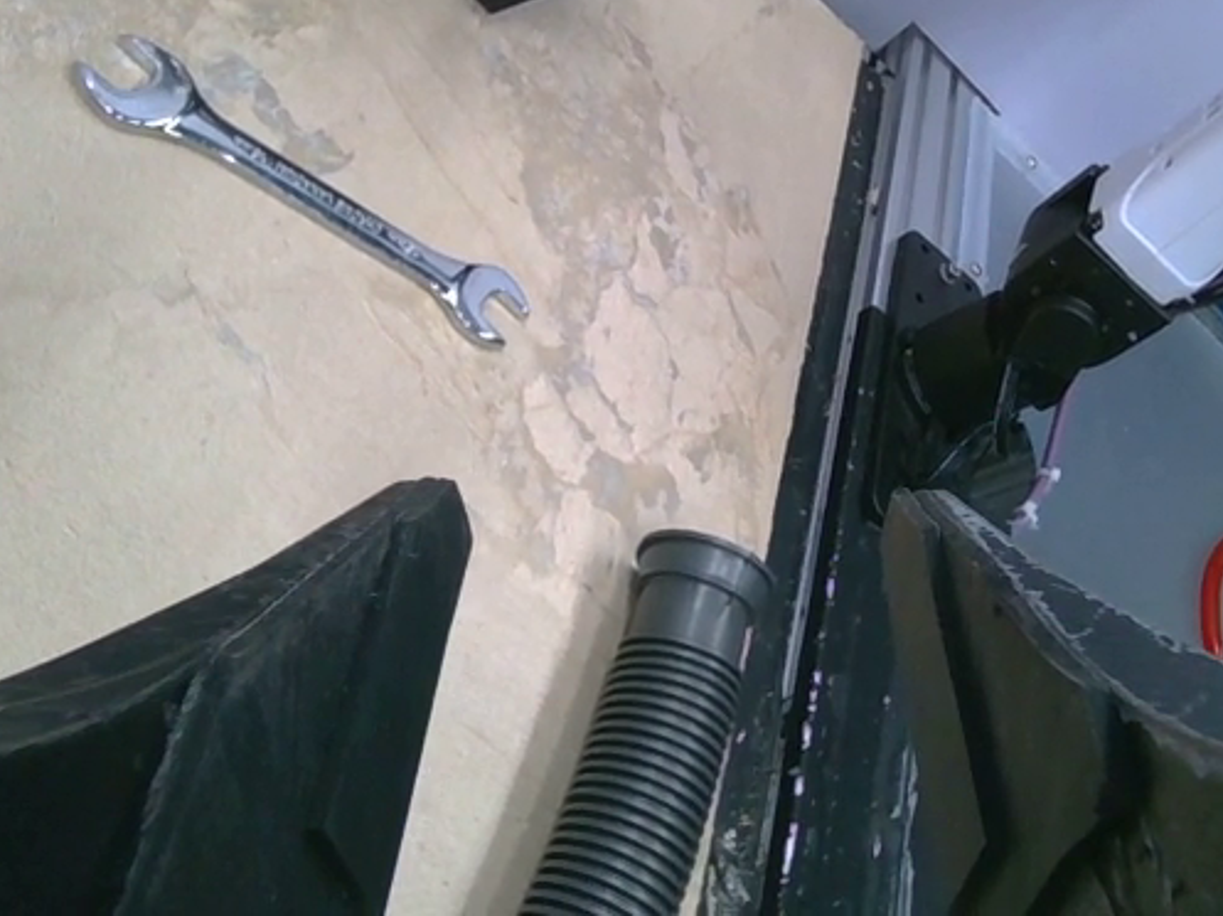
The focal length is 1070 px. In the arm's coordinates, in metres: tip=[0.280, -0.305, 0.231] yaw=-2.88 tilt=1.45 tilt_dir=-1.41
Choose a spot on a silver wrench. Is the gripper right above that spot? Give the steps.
Silver wrench: pixel (156, 109)
Where the gripper would land: (204, 754)
Offset right in the picture: about -0.069 m
Offset up in the picture: about 0.194 m
Picture right, in the arm's axes = (cos(yaw), sin(yaw)) = (cos(-2.88), sin(-2.88)) = (-0.966, -0.259)
Picture up, in the arm's axes = (-sin(yaw), cos(yaw)) = (0.259, -0.966)
Move = offset right * picture right + offset up * picture up = -0.069 * (-0.966, -0.259) + 0.194 * (0.259, -0.966) = (0.117, -0.170) m
Target = tip + move = (0.280, -0.305) + (0.117, -0.170) = (0.397, -0.475) m
Length of the move = sqrt(0.117^2 + (-0.170)^2) = 0.206 m
Lined up (within 0.02 m)? 0.206 >= 0.02, so no
